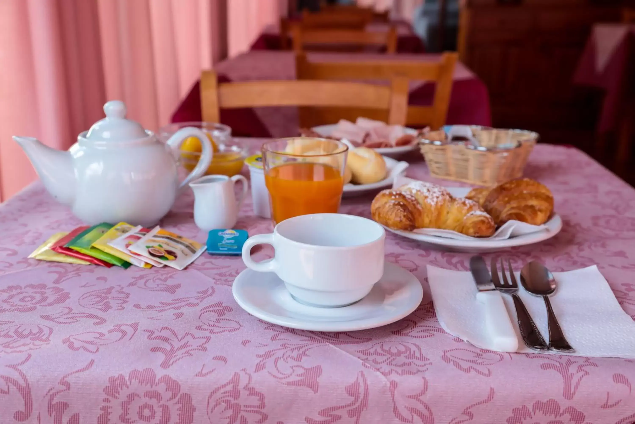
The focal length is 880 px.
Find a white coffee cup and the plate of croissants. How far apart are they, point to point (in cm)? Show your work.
White coffee cup: at (324, 257), depth ≈ 71.1 cm
Plate of croissants: at (468, 214), depth ≈ 88.9 cm
Gap in the image plane ≈ 15.1 cm
Depth gap = 88.9 − 71.1 = 17.8 cm
Total distance = √(gap in the image plane² + depth gap²) = √(15.1² + 17.8²) = 23.3 cm
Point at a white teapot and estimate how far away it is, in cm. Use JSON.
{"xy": [116, 169], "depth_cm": 88.8}
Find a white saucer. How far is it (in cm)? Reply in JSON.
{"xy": [329, 319], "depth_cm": 72.1}
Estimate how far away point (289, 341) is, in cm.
70.9
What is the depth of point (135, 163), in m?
0.896
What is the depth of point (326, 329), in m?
0.706
